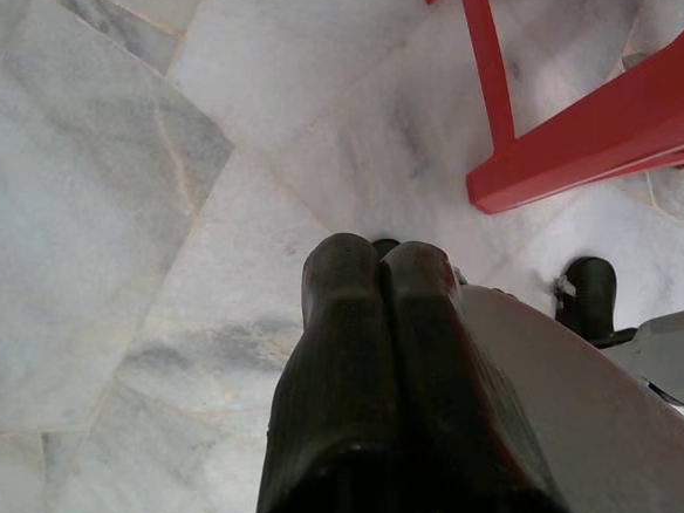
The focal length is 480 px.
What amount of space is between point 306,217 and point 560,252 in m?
0.344

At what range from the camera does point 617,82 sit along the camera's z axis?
0.339 meters

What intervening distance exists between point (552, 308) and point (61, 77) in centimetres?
72.3

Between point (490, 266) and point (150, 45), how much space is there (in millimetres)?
537

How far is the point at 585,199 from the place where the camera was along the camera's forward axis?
635 mm

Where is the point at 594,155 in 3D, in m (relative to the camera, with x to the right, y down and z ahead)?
(0.204, -0.082, 0.381)

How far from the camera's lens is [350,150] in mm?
627

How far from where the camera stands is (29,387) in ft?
2.116

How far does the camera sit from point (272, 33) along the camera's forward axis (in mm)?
617

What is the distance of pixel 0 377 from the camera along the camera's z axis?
25.35 inches

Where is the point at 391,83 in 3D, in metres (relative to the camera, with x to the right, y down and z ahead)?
(0.066, -0.228, 0.622)

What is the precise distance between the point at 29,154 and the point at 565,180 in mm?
655

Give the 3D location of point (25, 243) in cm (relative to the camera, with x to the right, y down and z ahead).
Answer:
(-42.6, -1.8, 63.5)

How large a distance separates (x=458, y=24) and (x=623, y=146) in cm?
35.0

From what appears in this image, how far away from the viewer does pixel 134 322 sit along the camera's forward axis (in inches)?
25.22

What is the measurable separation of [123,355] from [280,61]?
1.464 feet

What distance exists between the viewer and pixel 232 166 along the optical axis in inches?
24.71

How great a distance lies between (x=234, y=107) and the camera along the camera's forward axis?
62.3 centimetres
